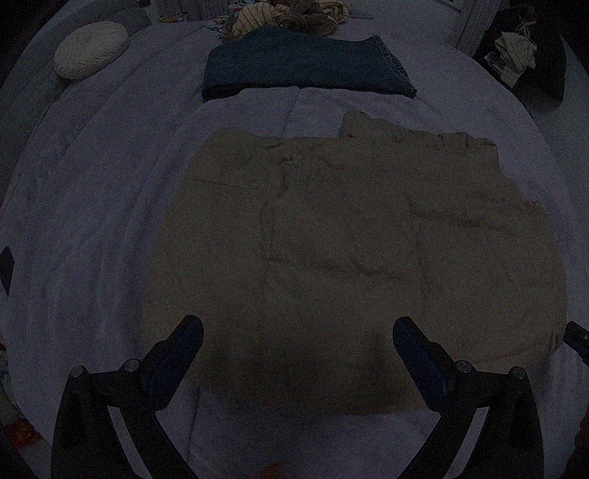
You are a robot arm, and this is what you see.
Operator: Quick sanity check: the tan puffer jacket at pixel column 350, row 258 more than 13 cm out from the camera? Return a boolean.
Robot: True
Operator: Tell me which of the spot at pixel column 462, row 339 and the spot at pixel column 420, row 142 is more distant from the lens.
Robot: The spot at pixel column 420, row 142.
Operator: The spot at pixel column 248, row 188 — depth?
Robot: 20.7 cm.
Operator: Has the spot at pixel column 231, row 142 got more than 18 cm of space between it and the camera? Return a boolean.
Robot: True
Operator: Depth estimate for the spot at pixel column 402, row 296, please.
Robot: 16.7 cm.
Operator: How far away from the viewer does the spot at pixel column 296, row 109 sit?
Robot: 31.3 cm.
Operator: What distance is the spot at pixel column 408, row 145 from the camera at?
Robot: 22.4 cm.
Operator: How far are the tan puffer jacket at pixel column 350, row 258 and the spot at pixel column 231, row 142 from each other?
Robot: 18.9 cm.
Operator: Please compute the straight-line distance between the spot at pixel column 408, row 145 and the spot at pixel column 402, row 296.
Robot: 17.6 cm.
